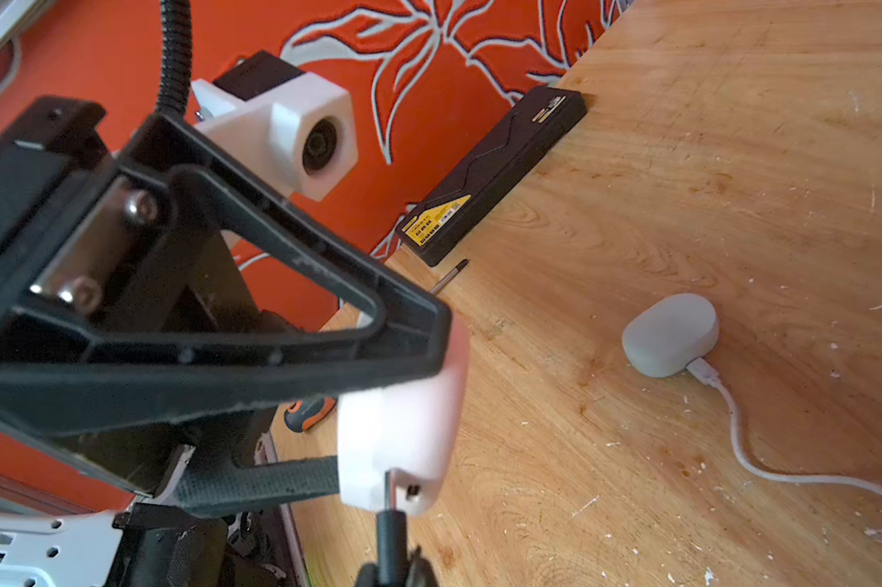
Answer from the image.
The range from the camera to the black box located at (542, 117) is 54.6 centimeters.
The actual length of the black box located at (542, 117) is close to 25.2 centimeters.
